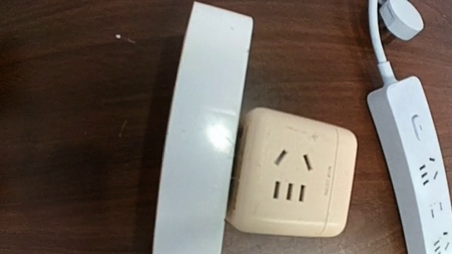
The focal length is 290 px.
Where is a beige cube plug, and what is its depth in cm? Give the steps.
Pixel: (294, 173)
Edges: (284, 236), (302, 117)
Apparent size = sqrt((302 - 284)^2 + (236 - 117)^2) = 120 px
Physical size ≈ 5.6 cm
Depth = focal length * physical size / apparent size = 290 * 5.6 / 120 = 13.5 cm
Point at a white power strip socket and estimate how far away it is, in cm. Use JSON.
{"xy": [414, 181], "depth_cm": 18.9}
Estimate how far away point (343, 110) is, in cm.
20.3
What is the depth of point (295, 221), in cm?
12.7
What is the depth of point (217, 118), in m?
0.127
